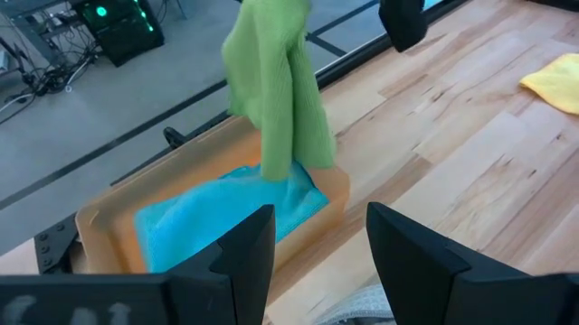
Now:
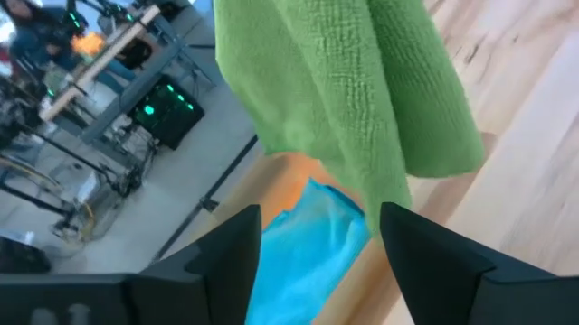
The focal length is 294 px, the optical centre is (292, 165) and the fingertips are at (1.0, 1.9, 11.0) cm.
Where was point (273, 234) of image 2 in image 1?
[232, 181]
